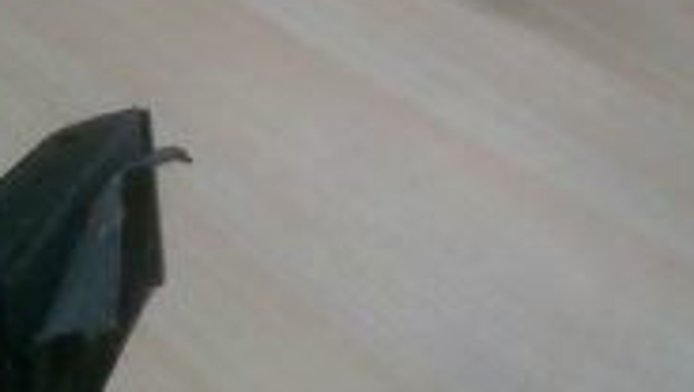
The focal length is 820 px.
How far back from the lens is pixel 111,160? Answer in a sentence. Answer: The range from the camera to pixel 111,160 is 8.9cm.
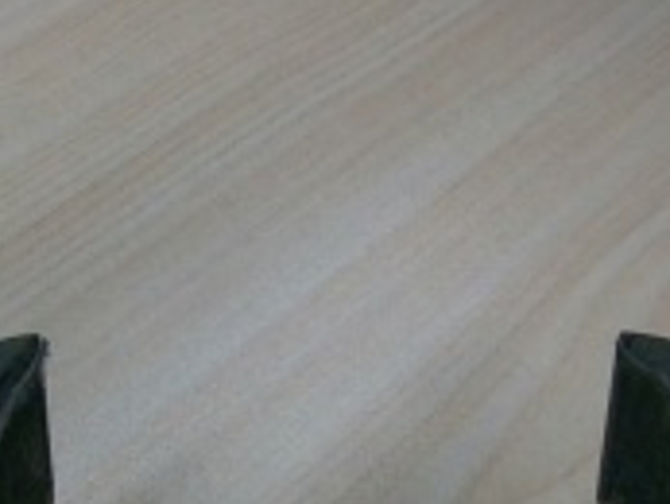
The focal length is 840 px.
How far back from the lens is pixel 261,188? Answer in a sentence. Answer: The range from the camera to pixel 261,188 is 15.2cm.
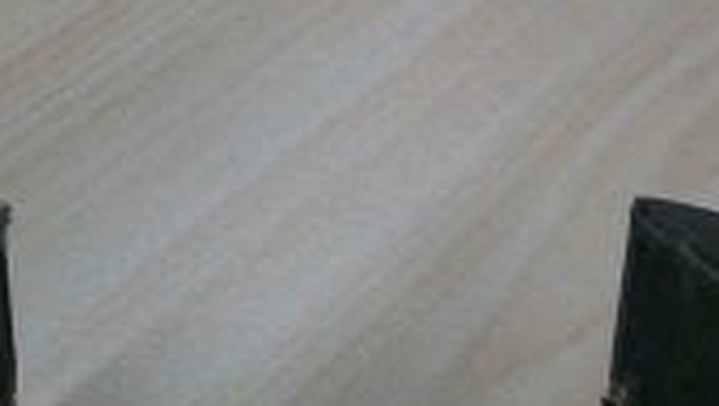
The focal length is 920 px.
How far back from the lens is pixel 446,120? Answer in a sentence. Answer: The range from the camera to pixel 446,120 is 15.0cm.
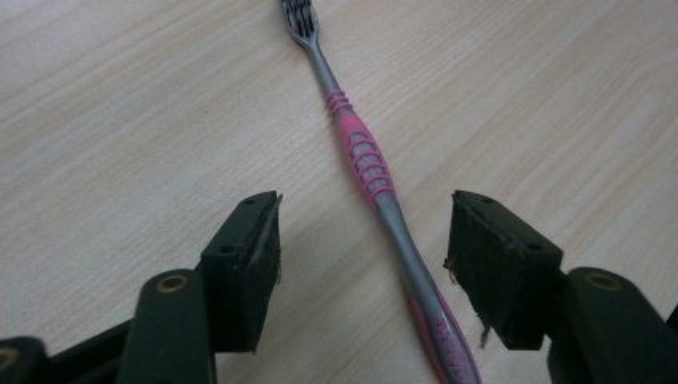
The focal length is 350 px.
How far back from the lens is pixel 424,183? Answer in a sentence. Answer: The range from the camera to pixel 424,183 is 13.8cm.
